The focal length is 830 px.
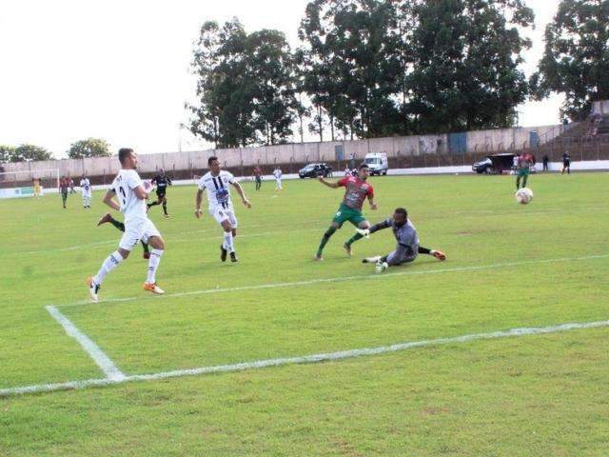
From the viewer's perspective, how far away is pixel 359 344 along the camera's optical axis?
809 cm

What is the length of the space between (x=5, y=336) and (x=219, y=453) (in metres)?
4.84

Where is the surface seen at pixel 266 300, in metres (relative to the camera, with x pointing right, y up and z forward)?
(-0.50, -0.95, 10.98)

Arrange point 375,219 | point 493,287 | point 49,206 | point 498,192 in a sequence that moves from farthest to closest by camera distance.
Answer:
1. point 49,206
2. point 498,192
3. point 375,219
4. point 493,287

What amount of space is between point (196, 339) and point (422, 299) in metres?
3.20

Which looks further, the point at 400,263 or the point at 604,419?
the point at 400,263

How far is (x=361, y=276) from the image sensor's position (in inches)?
509

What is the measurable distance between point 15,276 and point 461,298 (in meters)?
8.73

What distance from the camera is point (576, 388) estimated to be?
6312mm

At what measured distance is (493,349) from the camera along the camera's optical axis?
25.1 feet

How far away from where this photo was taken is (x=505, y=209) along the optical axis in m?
26.5

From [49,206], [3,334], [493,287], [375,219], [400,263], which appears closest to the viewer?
[3,334]

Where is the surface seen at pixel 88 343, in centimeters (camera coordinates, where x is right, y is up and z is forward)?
(-227, -120, 868)

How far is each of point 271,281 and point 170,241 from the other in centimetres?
895

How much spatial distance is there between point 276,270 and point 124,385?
735 centimetres

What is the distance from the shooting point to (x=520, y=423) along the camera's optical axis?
18.4 ft

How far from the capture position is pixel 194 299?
11.4 metres

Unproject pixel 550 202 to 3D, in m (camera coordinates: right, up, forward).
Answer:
(8.66, 0.92, 29.22)

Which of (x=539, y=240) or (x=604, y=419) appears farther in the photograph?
(x=539, y=240)

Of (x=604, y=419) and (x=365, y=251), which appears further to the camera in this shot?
(x=365, y=251)

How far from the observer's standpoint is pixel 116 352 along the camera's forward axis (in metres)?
8.14

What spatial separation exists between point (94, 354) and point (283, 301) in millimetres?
3276

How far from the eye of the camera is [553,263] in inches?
528
